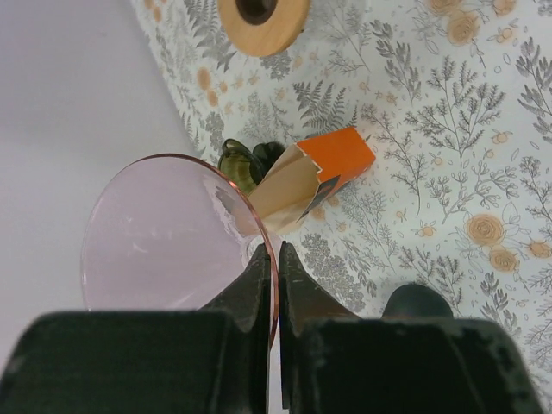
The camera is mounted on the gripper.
Pixel [530, 204] or pixel [56, 343]: which one is nearer the camera?
A: pixel [56, 343]
B: pixel [530, 204]
Answer:
A
Tell me: pixel [71, 237] or pixel [30, 392], which is nearer the camera?
A: pixel [71, 237]
B: pixel [30, 392]
Answer:
B
In this picture, how far from the camera is pixel [448, 49]?
A: 650 millimeters
B: 360 millimeters
Answer:
B
Say which is more distant from the camera: pixel [119, 21] or pixel [466, 111].
A: pixel [119, 21]
B: pixel [466, 111]
Answer:
A
Kindly provide the distance between pixel [71, 237] and pixel [30, 392].
A: 607 millimeters
B: 2668 millimeters
C: 5594 millimeters
D: 1272 millimeters
Answer:
A
